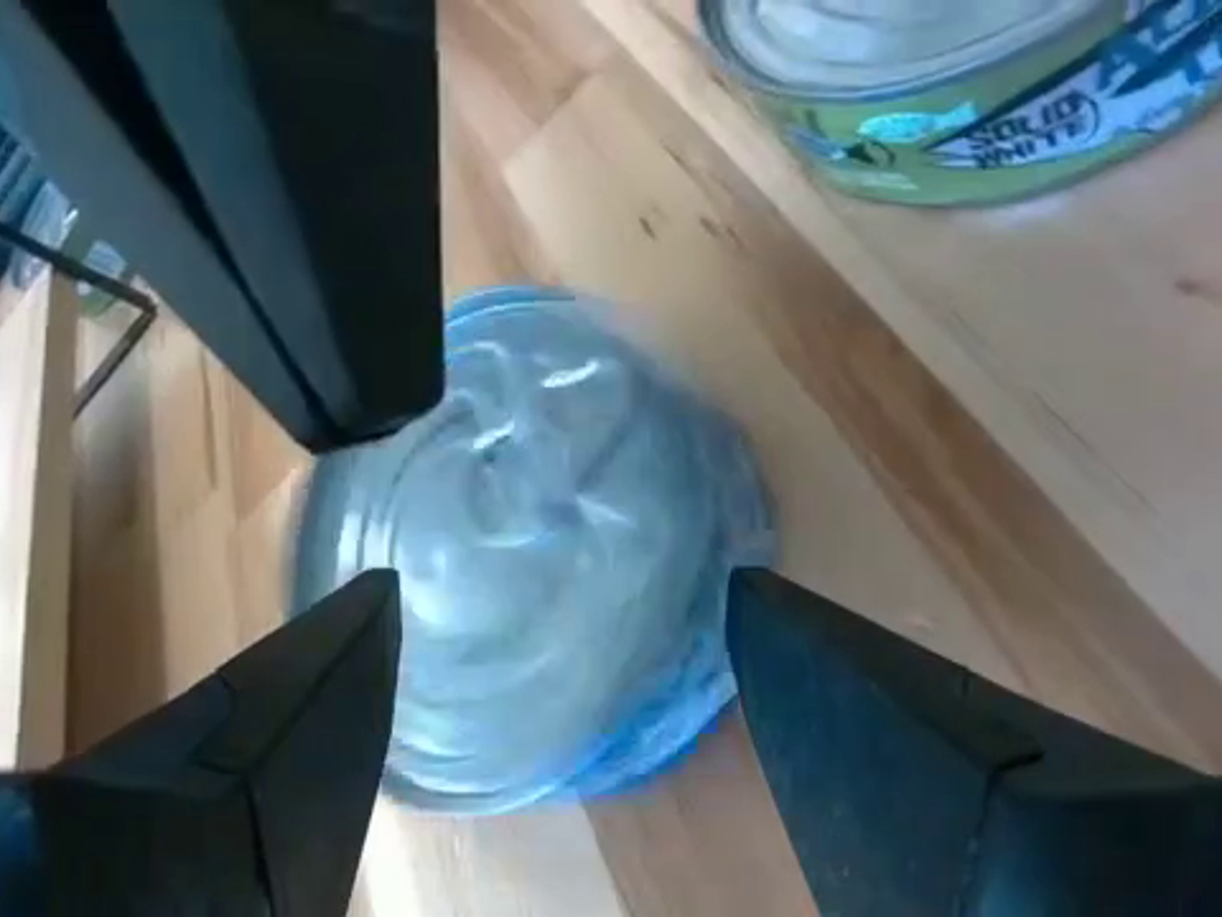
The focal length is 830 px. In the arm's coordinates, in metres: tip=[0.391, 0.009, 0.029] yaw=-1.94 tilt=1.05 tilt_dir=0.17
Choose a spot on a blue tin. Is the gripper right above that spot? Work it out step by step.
Blue tin: pixel (533, 574)
Going straight down, the gripper lands at: (666, 645)
Error right in the picture ≈ -0.020 m
Error up in the picture ≈ 0.015 m
Picture right, in the arm's axes = (cos(yaw), sin(yaw)) = (cos(-1.94), sin(-1.94)) = (-0.361, -0.933)
Picture up, in the arm's axes = (-sin(yaw), cos(yaw)) = (0.933, -0.361)
Move = error right × picture right + error up × picture up = -0.020 × (-0.361, -0.933) + 0.015 × (0.933, -0.361) = (0.021, 0.013) m
Target = tip + move = (0.391, 0.009) + (0.021, 0.013) = (0.412, 0.022) m
Length of the move = √(0.021² + 0.013²) = 0.025 m
Lined up (within 0.02 m)? 0.025 ≥ 0.02, so no
